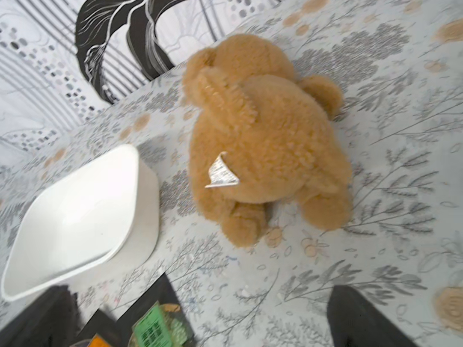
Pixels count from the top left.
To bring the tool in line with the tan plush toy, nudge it right.
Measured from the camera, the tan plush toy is 21.1 cm away.
